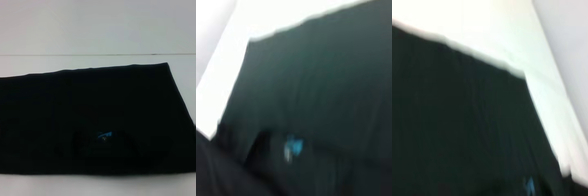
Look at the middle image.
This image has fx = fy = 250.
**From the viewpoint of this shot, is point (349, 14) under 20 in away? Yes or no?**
Yes

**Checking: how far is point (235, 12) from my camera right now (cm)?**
81.1

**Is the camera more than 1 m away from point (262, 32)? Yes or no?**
No

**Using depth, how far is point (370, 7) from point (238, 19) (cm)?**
48.0

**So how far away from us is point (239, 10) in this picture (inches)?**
31.2

